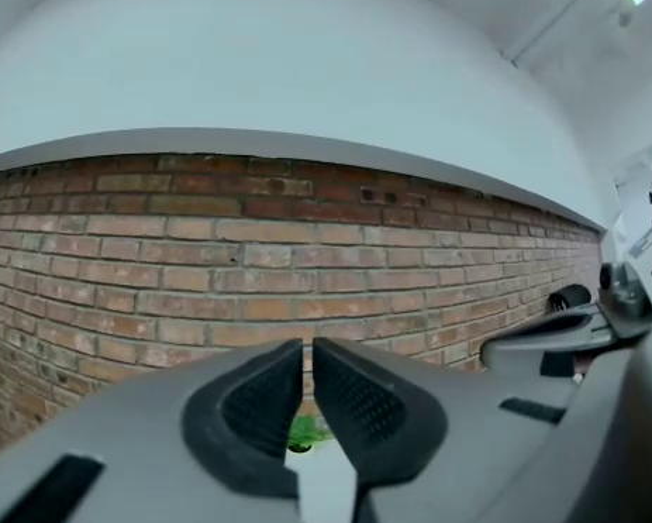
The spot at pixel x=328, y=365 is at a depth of 4.2 inches.
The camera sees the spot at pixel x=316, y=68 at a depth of 15.4 inches.
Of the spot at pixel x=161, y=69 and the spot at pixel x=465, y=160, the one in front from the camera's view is the spot at pixel x=161, y=69.
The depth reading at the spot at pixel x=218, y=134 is 13.4 inches.
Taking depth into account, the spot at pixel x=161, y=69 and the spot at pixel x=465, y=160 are 31.8 inches apart.
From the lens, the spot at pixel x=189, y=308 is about 15.7 inches away.
